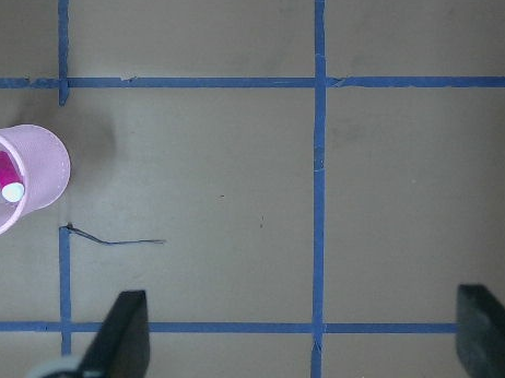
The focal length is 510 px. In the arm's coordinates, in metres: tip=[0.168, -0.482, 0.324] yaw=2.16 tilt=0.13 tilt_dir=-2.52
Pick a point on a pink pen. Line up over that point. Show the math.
Pink pen: pixel (4, 170)
Where the gripper would land: (277, 183)
Gap right in the picture ≈ -0.219 m
Gap up in the picture ≈ 0.024 m
Picture right, in the arm's axes = (cos(yaw), sin(yaw)) = (cos(2.16), sin(2.16)) = (-0.556, 0.831)
Picture up, in the arm's axes = (-sin(yaw), cos(yaw)) = (-0.831, -0.556)
Move = gap right · picture right + gap up · picture up = -0.219 · (-0.556, 0.831) + 0.024 · (-0.831, -0.556) = (0.102, -0.195) m
New position = tip + move = (0.168, -0.482) + (0.102, -0.195) = (0.270, -0.677) m
Length of the move = √(0.102² + (-0.195)²) = 0.220 m
Lined up already (within 0.02 m)? 0.220 ≥ 0.02, so no
